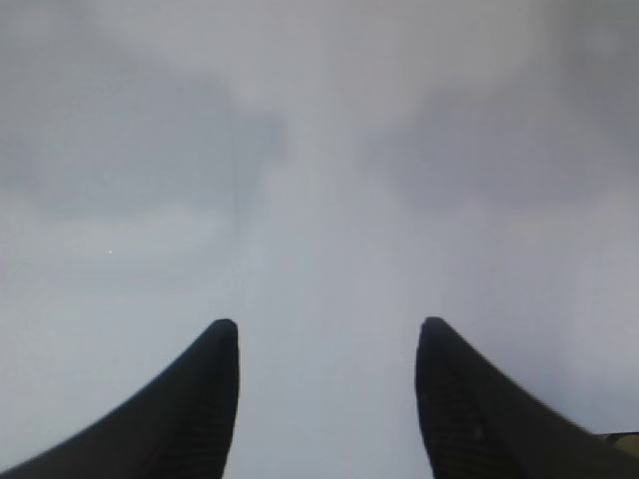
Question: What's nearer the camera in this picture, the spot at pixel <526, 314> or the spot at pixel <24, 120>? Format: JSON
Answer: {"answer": "spot at pixel <24, 120>"}

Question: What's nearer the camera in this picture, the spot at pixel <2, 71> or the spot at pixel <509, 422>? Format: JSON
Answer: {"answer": "spot at pixel <509, 422>"}

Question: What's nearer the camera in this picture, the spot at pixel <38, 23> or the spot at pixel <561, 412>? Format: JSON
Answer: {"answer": "spot at pixel <38, 23>"}

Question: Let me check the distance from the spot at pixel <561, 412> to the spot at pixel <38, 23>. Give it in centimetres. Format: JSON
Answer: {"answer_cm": 32.1}

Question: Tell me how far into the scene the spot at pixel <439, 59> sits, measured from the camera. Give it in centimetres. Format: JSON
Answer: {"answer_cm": 23.9}

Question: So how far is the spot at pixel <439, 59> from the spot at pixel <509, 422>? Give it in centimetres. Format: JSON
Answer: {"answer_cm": 19.9}

